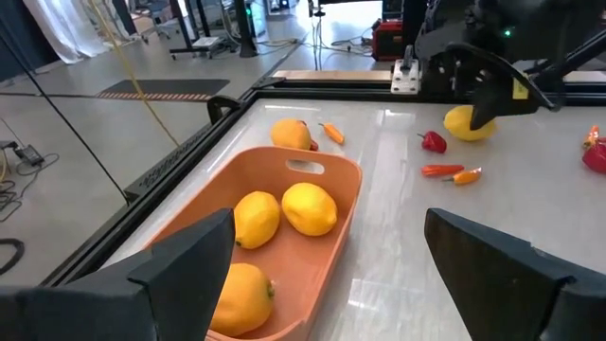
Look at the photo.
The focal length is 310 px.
If a scanner bar swept this photo starting at its right side, which would it pass over sooner, the orange pepper @ (333,133) or the red pepper @ (434,143)? Return JSON.
Answer: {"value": "the red pepper"}
If the orange pepper @ (333,133) started tipping sideways toward the red pepper @ (434,143), which side of the orange pepper @ (333,133), right or left as the camera sees it, would need a brace? Return JSON.
Answer: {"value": "right"}
